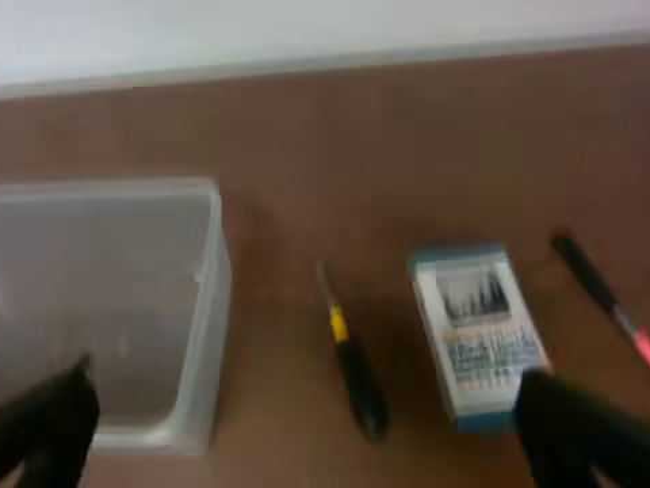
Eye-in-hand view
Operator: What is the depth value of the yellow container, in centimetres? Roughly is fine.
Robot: Yellow container not found
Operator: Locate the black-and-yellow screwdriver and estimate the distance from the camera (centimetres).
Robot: (350, 366), 33 centimetres
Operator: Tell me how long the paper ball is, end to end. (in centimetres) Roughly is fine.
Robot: Paper ball not visible
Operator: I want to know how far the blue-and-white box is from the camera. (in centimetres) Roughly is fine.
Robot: 32 centimetres
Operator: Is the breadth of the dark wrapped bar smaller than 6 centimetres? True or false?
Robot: No dark wrapped bar in this image
